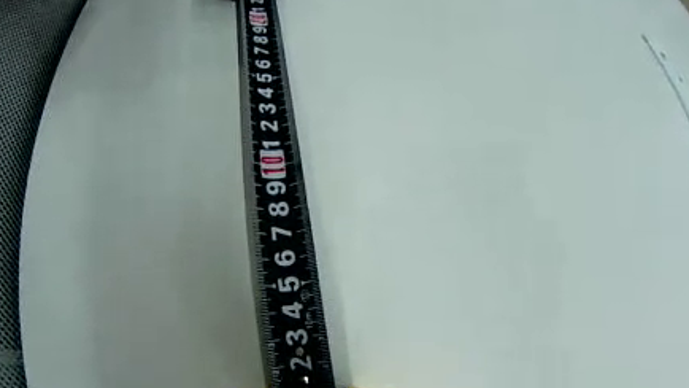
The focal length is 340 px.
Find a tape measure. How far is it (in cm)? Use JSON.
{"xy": [291, 307], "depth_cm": 11.8}
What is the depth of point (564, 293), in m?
0.131
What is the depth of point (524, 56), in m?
0.166
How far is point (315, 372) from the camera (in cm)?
11.4
